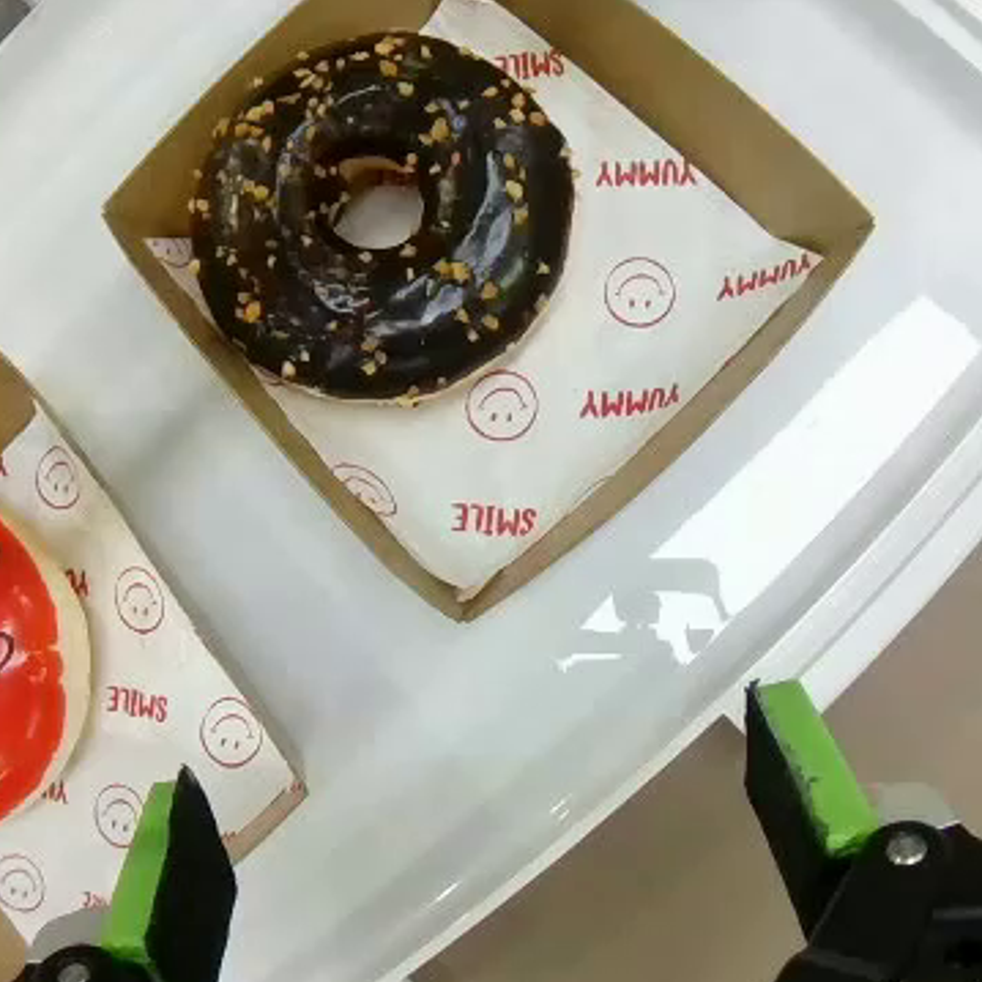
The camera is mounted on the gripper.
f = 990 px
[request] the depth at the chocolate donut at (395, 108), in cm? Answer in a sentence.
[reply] Looking through the camera, the chocolate donut at (395, 108) is about 22.9 centimeters away.
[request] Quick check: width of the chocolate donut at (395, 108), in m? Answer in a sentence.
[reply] The width of the chocolate donut at (395, 108) is 0.090 meters.
